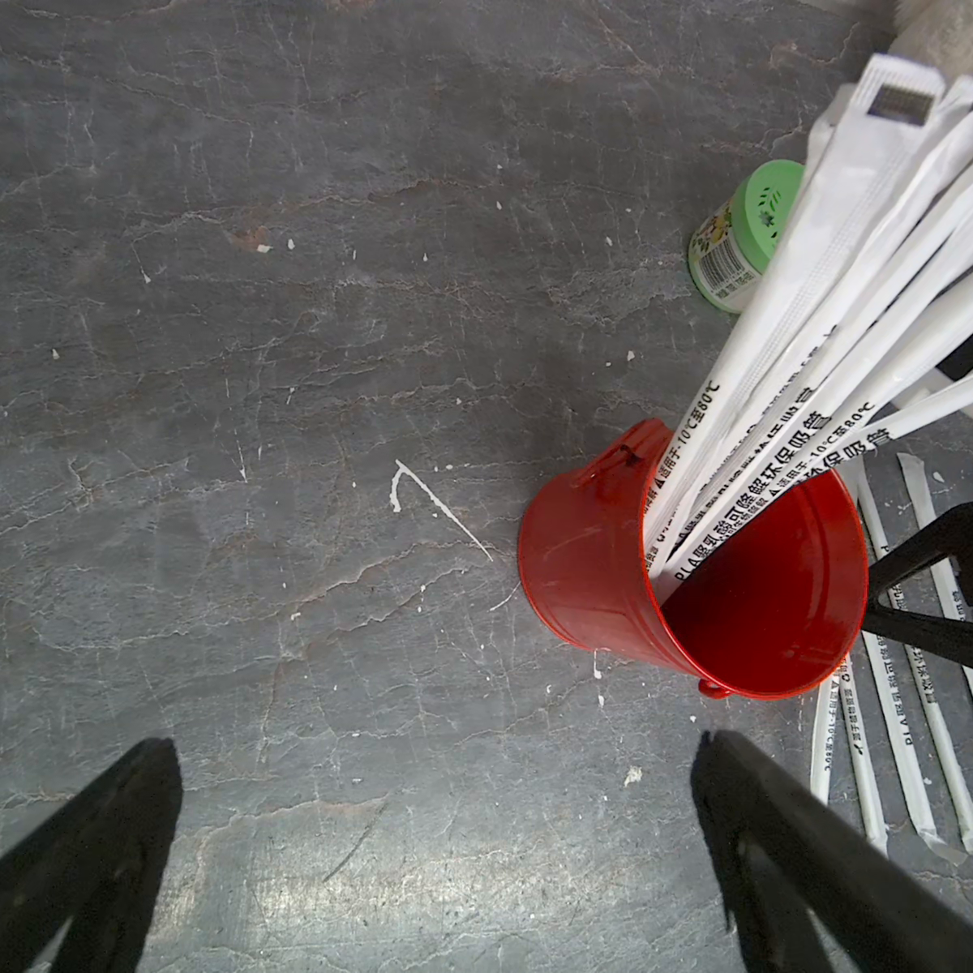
Compared with the jaws, is the green-lidded jar on the left or the right?
Answer: Right.
What advance is still needed to bring the fingertips level with the green-lidded jar? Measure in cm.
Answer: 26.9 centimeters.
Which vertical way does the arm shift, in its camera's picture, to aim straight at the green-lidded jar?
Answer: Up.
